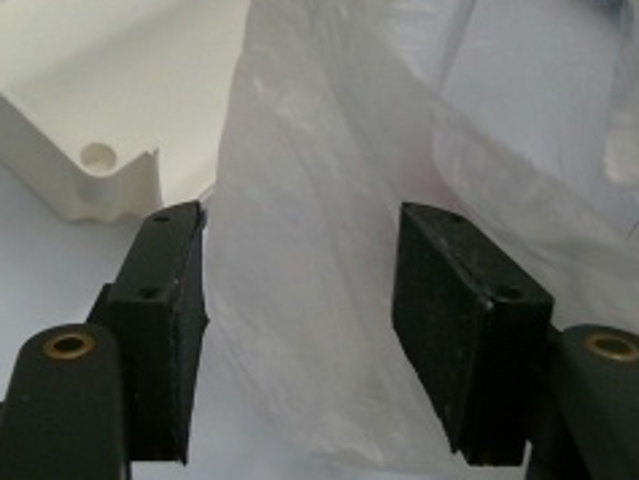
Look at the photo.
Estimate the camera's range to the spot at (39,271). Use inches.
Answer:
~11.7 inches.
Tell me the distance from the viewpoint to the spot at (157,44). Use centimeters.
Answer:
~40.5 centimeters.
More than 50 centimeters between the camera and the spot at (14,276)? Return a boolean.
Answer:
False
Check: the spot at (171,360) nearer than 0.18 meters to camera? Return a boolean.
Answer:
True
